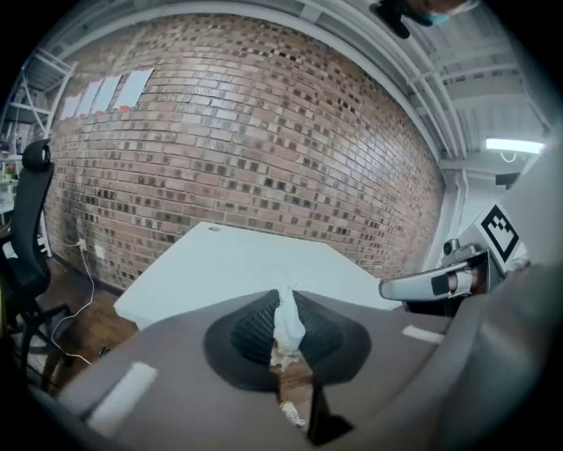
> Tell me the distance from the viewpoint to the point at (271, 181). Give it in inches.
28.0 in.
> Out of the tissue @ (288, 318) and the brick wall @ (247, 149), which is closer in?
The tissue.
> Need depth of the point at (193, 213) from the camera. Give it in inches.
25.0 in.
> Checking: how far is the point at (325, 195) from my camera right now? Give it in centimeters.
82.5 cm.
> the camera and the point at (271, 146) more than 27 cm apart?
Yes.
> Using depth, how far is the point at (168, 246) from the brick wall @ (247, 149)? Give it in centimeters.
71.0 cm.
